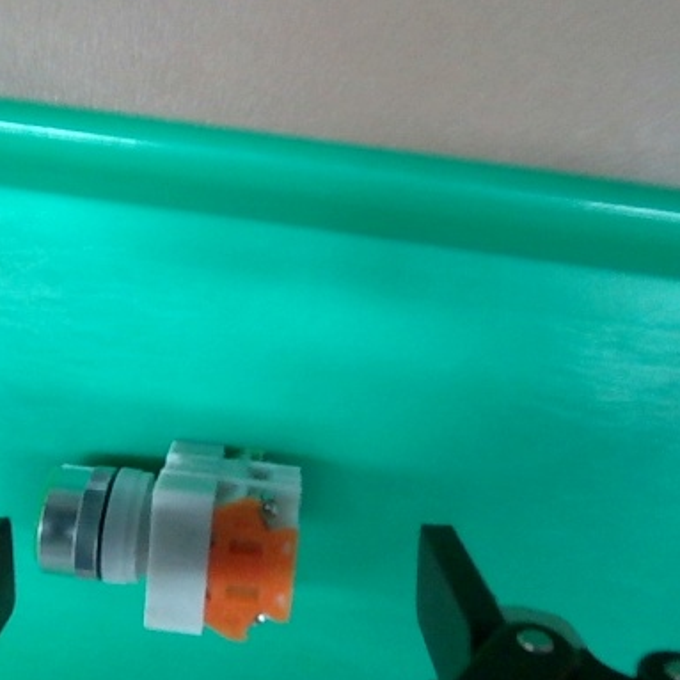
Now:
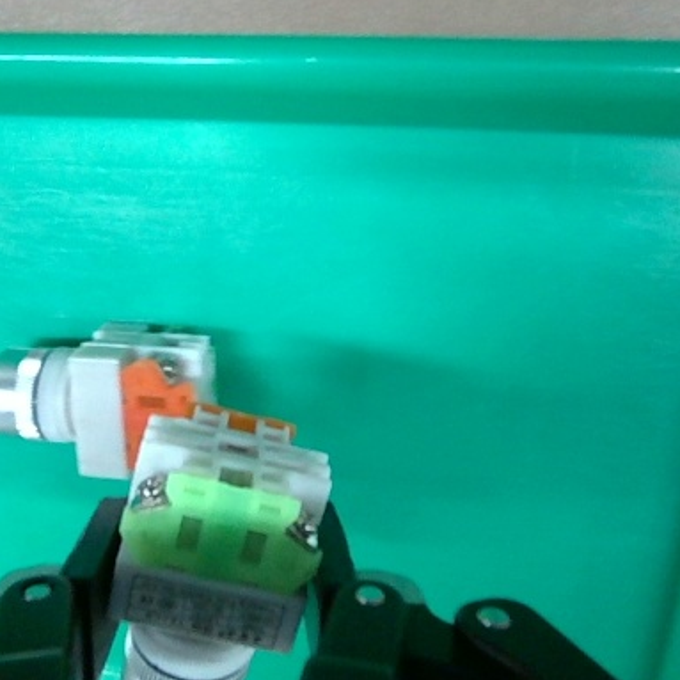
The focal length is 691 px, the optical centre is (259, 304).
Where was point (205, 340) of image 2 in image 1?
[297, 472]
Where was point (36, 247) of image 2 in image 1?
[101, 349]
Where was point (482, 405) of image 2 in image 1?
[576, 555]
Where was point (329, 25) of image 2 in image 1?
[466, 146]
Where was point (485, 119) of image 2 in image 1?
[622, 262]
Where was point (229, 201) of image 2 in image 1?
[335, 319]
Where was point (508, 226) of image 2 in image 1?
[626, 370]
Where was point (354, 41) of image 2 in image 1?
[527, 174]
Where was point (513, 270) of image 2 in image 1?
[626, 416]
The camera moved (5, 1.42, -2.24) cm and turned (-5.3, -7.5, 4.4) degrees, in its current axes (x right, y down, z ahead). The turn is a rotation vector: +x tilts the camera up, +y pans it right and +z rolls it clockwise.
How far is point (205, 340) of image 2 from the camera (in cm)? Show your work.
In image 1: (297, 472)
Lens distortion: small
With the camera's turn undone = (297, 472) rotated by (5.3, 7.5, -4.4) degrees = (398, 401)
Disparity in x = 398 - 205 = 193 px
Pixels from centre = 398 - 259 = 139 px
Depth = (focal length · move right - pixels from centre · move ahead) / disparity = (691 · 5 - 139 · (-2.24)) / 193 = (3455 - (-311.36)) / 193 = 3766.36 / 193 = 19.5 cm
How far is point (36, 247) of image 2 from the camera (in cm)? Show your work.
In image 1: (101, 349)
Lens distortion: small
With the camera's turn undone = (101, 349) rotated by (5.3, 7.5, -4.4) degrees = (196, 293)
Disparity in x = 196 - 36 = 160 px
Pixels from centre = 196 - 259 = -63 px
Depth = (focal length · move right - pixels from centre · move ahead) / disparity = (691 · 5 - (-63) · (-2.24)) / 160 = (3455 - 141.12) / 160 = 3313.88 / 160 = 20.7 cm
